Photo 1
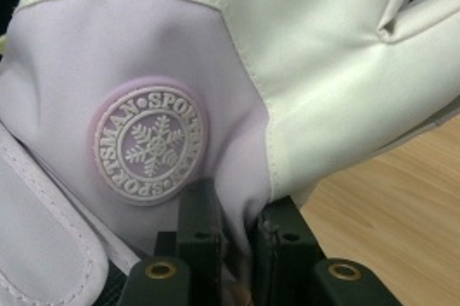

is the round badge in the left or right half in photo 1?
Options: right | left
left
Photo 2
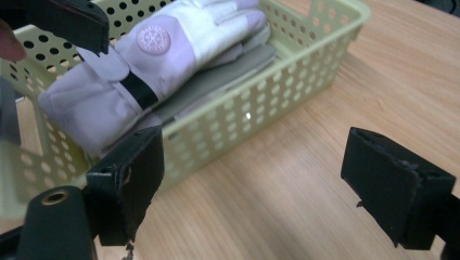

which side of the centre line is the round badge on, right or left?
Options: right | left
left
